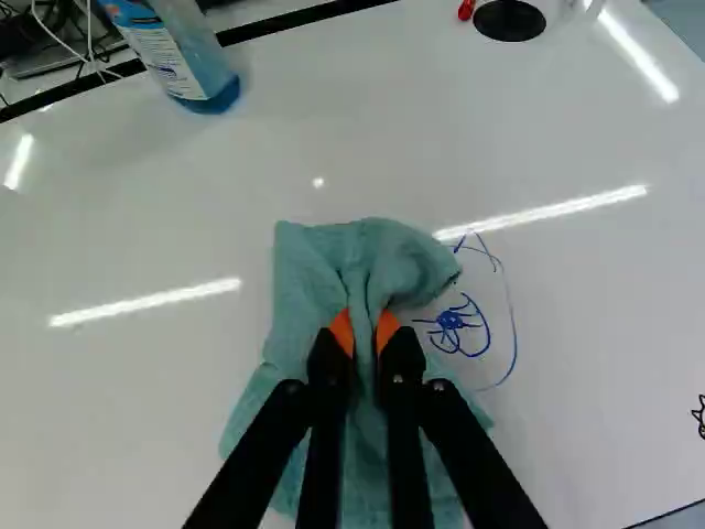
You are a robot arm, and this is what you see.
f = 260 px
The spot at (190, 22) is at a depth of 10 inches.
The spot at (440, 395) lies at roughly 5 inches from the camera.
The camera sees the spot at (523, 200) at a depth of 10 inches.
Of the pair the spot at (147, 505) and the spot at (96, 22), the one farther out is the spot at (96, 22).
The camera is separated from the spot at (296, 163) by 11 inches.
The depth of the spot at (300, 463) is 7 inches.
